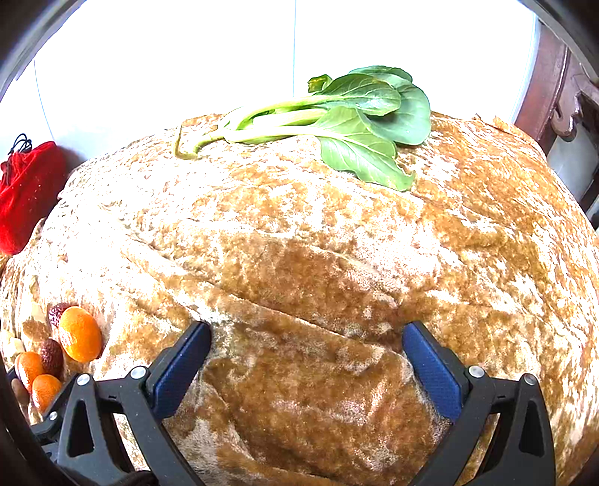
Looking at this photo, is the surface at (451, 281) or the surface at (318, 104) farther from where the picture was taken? surface at (318, 104)
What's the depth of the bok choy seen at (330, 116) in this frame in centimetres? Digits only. 14.8
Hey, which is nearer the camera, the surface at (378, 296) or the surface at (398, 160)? surface at (378, 296)
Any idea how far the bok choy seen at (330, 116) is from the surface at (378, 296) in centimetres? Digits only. 13.1
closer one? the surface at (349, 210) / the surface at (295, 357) surface at (295, 357)
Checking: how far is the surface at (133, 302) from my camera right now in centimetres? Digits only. 10.4
